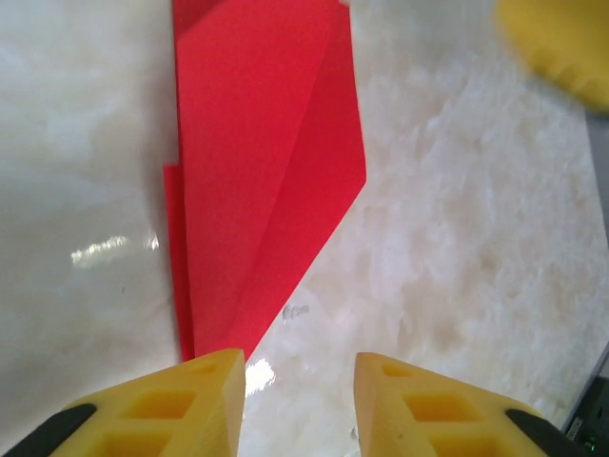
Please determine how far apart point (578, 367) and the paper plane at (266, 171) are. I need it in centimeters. 37.7 cm
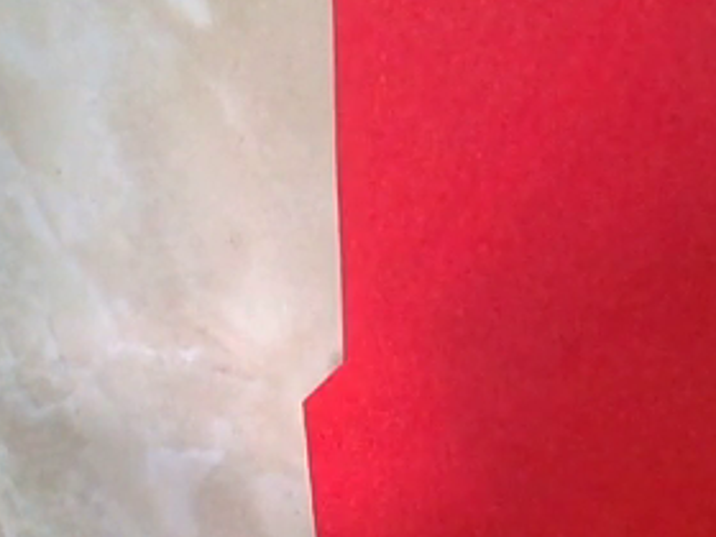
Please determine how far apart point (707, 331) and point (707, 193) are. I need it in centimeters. 0.9 cm
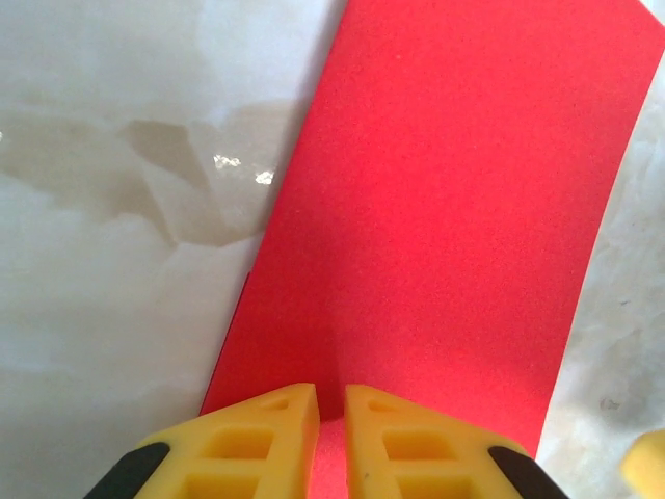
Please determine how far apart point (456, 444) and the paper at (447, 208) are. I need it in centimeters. 5.2 cm
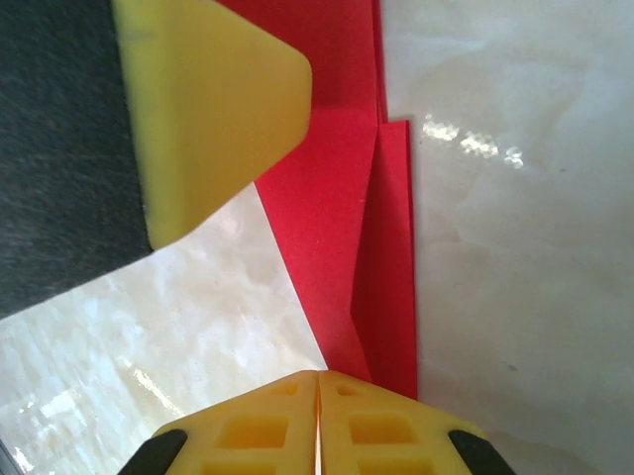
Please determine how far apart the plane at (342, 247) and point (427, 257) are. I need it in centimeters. 2.0 cm
